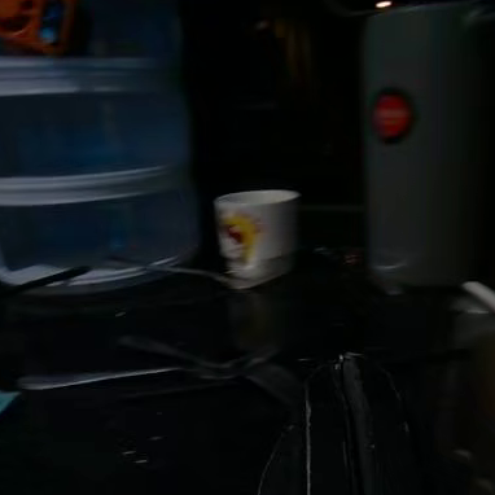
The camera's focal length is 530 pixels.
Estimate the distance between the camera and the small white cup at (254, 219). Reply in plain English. About 0.523 m.
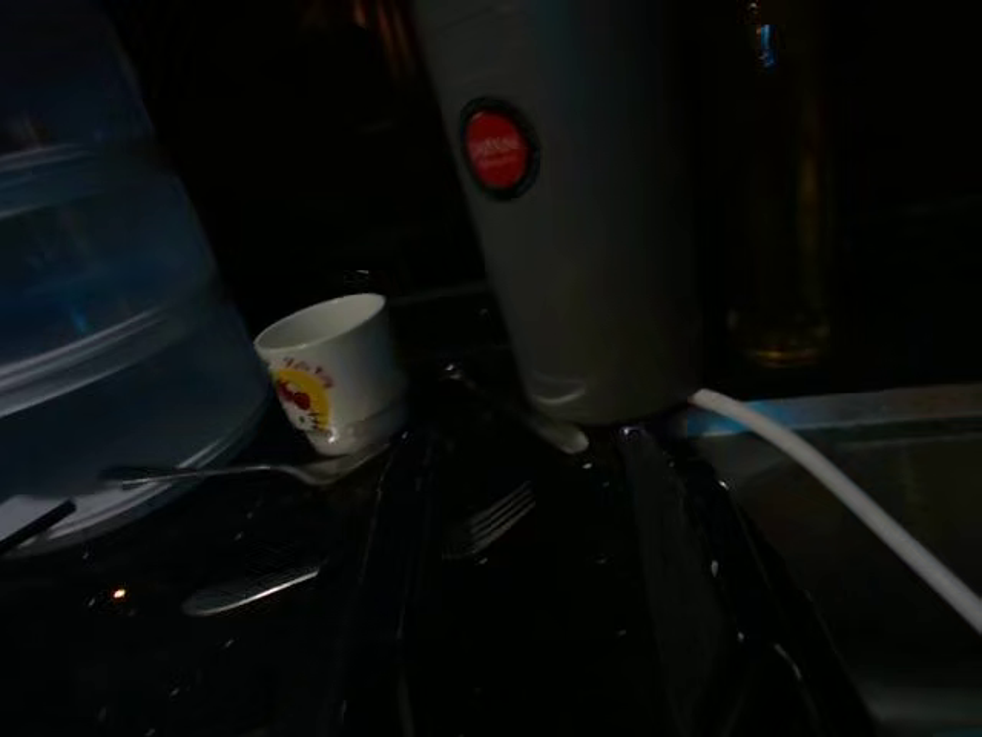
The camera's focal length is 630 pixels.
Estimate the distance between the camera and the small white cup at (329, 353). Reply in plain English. About 0.362 m.
